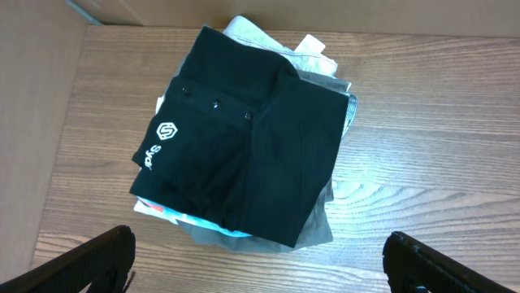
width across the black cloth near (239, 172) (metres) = 0.213
